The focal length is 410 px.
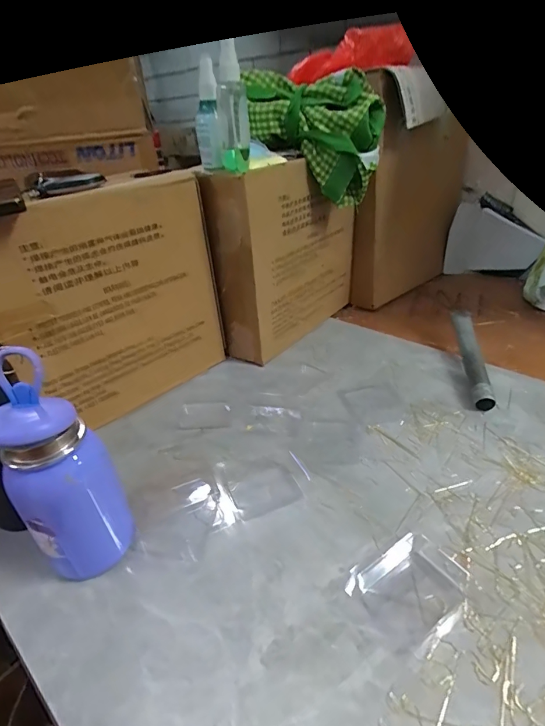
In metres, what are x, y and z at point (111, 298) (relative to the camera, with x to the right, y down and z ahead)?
(-0.200, -0.080, 0.511)

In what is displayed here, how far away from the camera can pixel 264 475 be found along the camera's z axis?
44.9 centimetres

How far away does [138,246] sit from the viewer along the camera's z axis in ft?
1.66

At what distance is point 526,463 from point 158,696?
39.9 cm

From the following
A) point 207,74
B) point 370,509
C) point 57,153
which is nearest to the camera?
point 370,509

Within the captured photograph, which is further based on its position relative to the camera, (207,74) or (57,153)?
(57,153)

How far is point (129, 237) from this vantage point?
19.31 inches

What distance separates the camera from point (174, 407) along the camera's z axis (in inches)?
21.97

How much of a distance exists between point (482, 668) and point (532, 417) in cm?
31.0

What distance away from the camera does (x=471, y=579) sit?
337mm

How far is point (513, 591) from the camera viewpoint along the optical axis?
0.33 meters

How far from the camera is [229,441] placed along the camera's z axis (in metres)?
0.50

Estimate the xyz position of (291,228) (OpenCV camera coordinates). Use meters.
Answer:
(0.027, -0.195, 0.596)

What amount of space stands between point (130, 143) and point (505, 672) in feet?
2.52

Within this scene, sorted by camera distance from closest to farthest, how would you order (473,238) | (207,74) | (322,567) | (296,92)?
(322,567) → (207,74) → (296,92) → (473,238)

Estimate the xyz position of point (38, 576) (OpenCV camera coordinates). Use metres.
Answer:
(-0.211, 0.192, 0.371)

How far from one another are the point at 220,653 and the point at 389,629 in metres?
0.13

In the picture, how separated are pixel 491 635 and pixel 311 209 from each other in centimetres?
54.2

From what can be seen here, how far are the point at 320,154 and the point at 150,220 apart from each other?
0.24 meters

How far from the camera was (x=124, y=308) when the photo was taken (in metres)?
0.53

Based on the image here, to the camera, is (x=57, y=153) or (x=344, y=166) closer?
(x=344, y=166)

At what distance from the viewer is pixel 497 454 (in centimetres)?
45.1

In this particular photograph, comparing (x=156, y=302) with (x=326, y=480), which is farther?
(x=156, y=302)
